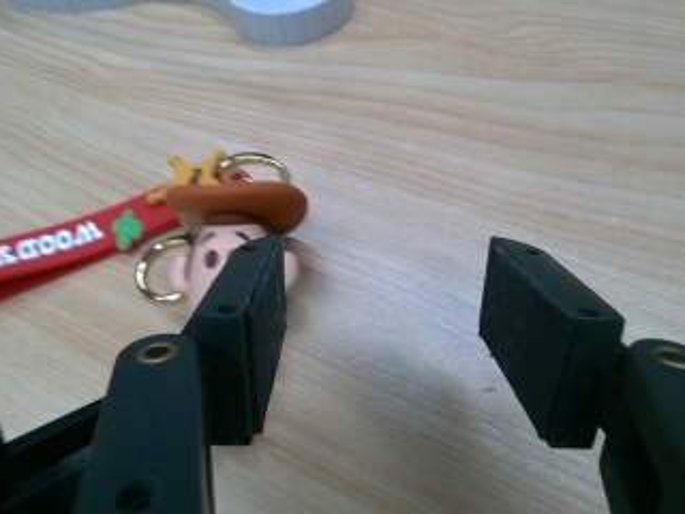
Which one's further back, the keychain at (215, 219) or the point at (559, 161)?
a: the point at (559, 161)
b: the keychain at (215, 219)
a
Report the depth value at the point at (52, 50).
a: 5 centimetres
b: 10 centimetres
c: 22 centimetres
c
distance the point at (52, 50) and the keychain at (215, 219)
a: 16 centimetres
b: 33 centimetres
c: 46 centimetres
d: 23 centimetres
a
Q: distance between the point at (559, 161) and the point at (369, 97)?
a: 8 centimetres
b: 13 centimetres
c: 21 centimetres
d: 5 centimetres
a
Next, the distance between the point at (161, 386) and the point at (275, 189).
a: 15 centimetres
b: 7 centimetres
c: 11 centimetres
b
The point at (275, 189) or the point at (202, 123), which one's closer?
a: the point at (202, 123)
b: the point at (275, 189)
b
